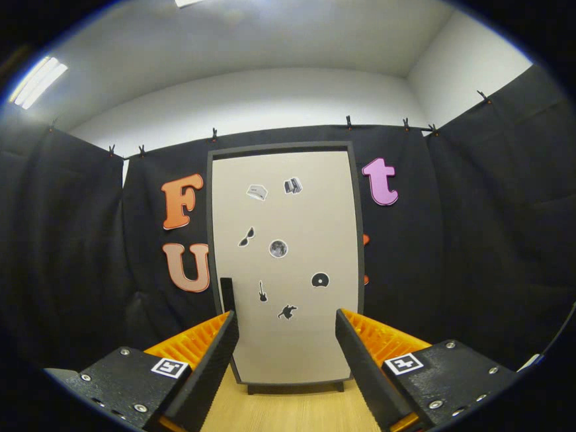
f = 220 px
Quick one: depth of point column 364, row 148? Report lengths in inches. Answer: It's roughly 41 inches from the lens.
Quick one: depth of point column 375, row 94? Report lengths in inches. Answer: It's roughly 50 inches from the lens.
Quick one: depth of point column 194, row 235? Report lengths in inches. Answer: It's roughly 40 inches from the lens.
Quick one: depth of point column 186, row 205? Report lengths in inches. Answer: It's roughly 41 inches from the lens.
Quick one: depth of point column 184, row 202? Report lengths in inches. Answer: It's roughly 41 inches from the lens.
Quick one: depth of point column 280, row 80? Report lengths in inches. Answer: It's roughly 52 inches from the lens.
